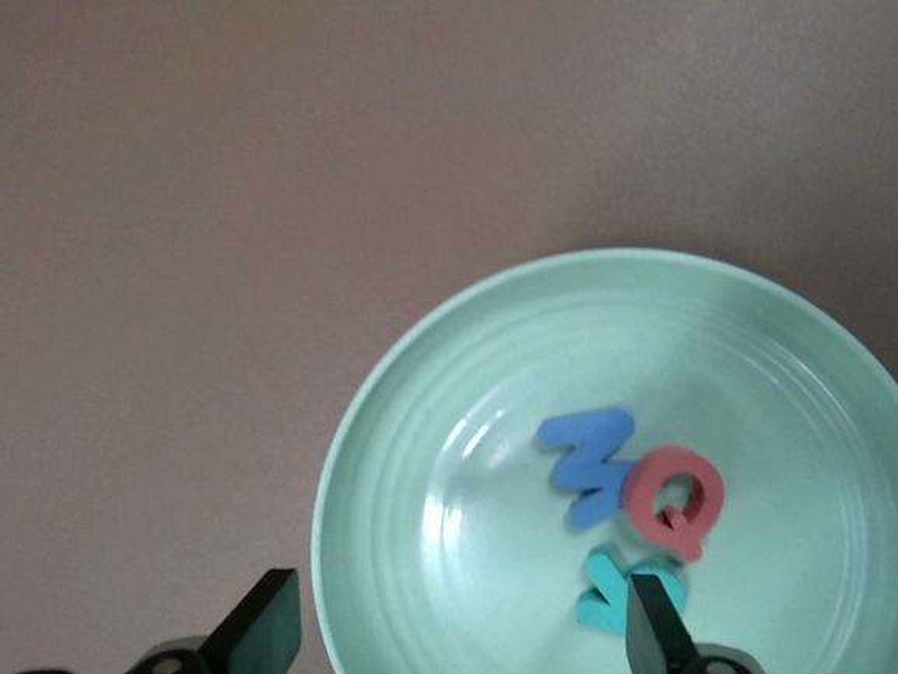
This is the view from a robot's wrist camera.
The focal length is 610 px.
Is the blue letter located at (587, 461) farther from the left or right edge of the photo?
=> left
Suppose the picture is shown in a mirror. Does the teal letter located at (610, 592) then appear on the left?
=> yes
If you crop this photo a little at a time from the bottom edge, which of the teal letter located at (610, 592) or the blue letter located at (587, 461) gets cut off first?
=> the teal letter
